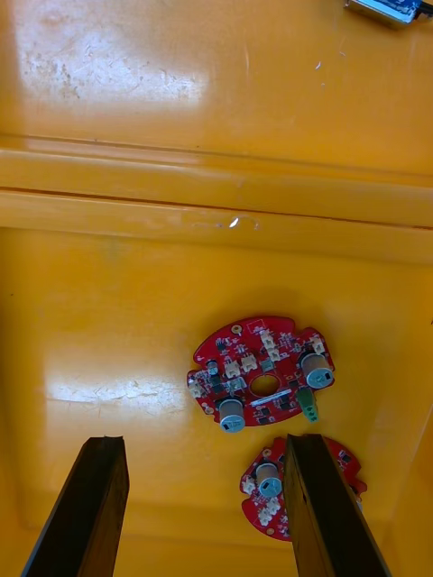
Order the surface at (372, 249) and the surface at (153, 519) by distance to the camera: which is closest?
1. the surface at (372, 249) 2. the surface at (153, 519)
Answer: 1. the surface at (372, 249)
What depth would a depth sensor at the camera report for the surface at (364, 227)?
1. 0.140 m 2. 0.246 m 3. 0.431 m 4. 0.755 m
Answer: 1. 0.140 m
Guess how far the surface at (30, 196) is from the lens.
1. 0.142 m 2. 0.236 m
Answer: 1. 0.142 m
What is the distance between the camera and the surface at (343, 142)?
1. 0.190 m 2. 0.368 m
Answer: 1. 0.190 m
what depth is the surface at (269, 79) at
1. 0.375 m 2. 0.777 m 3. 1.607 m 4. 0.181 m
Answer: 4. 0.181 m
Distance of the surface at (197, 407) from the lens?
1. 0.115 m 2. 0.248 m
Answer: 2. 0.248 m
